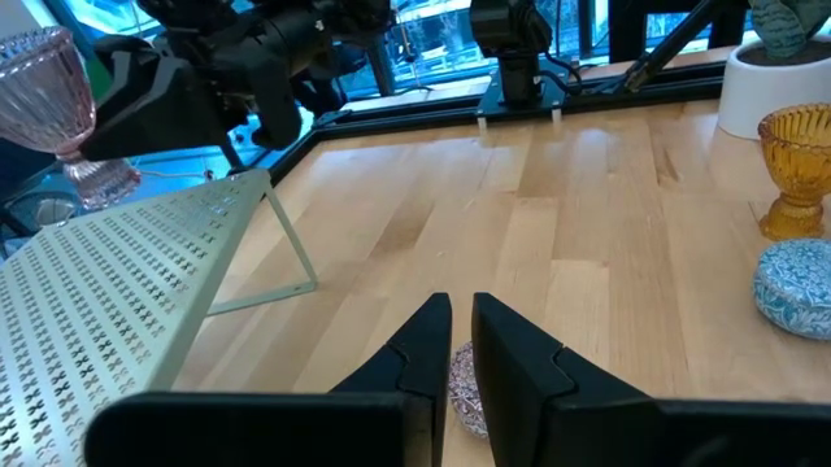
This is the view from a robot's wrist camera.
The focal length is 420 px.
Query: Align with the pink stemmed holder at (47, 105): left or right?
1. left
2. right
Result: 1
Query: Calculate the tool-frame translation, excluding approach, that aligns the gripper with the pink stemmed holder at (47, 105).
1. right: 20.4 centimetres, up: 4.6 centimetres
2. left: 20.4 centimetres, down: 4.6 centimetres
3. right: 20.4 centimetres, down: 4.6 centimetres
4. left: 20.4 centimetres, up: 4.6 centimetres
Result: 4
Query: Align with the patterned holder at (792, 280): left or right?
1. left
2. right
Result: 2
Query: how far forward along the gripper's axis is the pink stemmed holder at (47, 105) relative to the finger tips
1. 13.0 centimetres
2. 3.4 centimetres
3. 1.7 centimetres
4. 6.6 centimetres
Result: 1
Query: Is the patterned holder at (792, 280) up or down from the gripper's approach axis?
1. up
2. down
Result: 2
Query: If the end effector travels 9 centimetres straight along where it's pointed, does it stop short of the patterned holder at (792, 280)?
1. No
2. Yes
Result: 2
